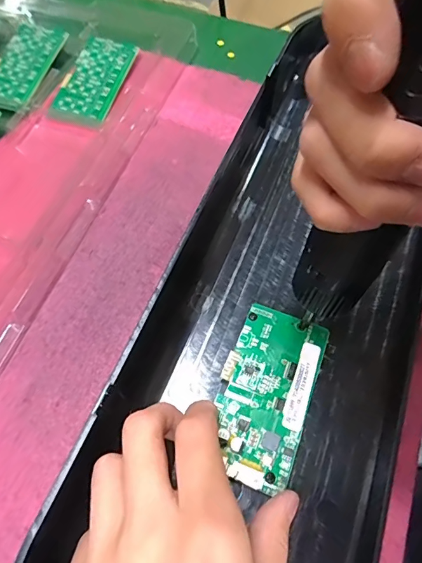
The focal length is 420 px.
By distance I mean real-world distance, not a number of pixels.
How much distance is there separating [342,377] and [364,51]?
17.9 cm

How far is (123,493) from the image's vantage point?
162mm

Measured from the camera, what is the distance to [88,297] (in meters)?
0.267

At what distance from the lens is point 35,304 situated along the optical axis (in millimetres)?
262

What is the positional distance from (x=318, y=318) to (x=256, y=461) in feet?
0.286

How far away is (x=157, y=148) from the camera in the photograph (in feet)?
1.075

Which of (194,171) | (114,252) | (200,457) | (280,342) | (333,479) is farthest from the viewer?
(194,171)

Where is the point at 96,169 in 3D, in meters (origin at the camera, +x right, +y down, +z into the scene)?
(-0.084, -0.082, 0.311)

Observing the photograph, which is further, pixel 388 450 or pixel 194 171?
pixel 194 171

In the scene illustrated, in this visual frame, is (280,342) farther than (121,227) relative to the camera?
No

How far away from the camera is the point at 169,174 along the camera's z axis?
31.6cm

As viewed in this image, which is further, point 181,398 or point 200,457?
point 181,398

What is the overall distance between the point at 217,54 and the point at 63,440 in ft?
1.171

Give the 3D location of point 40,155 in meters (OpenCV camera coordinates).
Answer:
(-0.129, -0.096, 0.321)

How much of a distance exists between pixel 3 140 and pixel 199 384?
247mm

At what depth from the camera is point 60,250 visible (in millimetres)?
281

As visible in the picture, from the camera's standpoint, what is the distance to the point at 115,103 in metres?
0.342

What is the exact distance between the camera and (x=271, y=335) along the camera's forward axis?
245 mm

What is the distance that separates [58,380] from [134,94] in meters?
0.239

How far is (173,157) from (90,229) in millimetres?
87

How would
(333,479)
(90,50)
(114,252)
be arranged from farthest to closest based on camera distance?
(90,50), (114,252), (333,479)

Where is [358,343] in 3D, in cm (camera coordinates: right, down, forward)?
(8.5, 3.6, 24.3)

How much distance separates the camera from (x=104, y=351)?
0.818 ft
